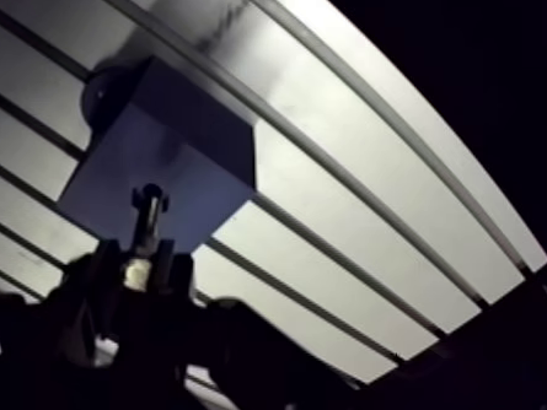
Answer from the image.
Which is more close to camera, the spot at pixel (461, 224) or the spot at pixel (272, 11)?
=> spot at pixel (272, 11)
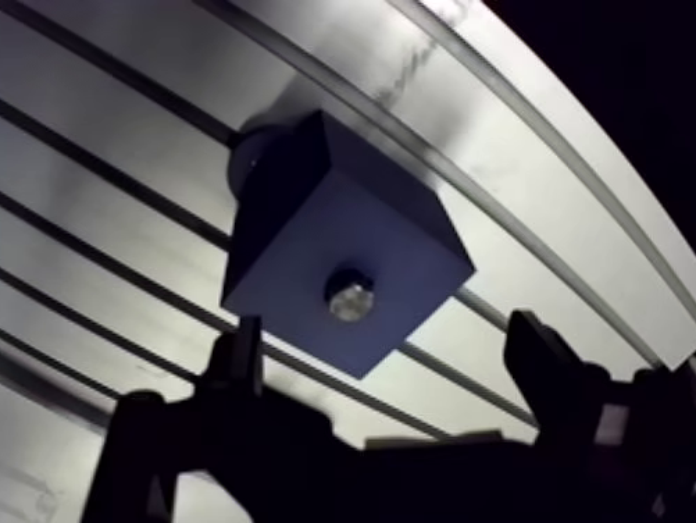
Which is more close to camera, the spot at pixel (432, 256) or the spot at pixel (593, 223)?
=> spot at pixel (432, 256)
